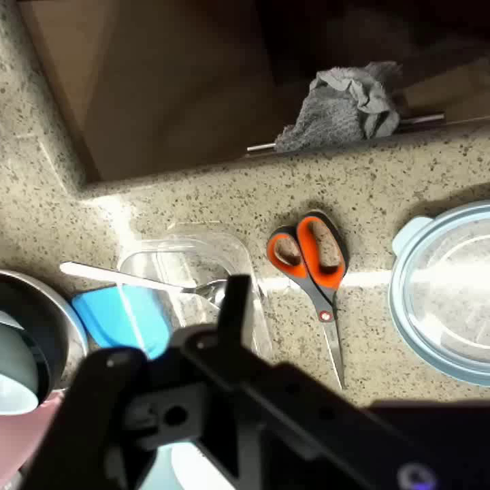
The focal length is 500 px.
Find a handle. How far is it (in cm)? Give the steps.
Position in the image: (84, 271)
Edge pixels: (59, 266), (182, 290)
Span in pixels = sqrt((182 - 59)^2 + (290 - 266)^2) = 125 px
Physical span: about 11.8 cm
Depth = focal length * physical span / span in pixels = 500 * 11.8 / 125 = 47.2 cm
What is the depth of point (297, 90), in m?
1.297
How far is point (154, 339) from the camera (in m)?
0.566
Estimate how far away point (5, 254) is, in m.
0.584
